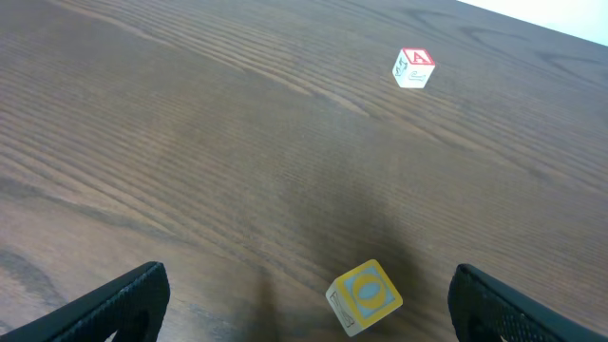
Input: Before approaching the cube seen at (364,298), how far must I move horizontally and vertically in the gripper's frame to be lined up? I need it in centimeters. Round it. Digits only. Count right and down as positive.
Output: 3, 7
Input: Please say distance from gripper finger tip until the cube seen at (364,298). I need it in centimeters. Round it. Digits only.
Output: 9
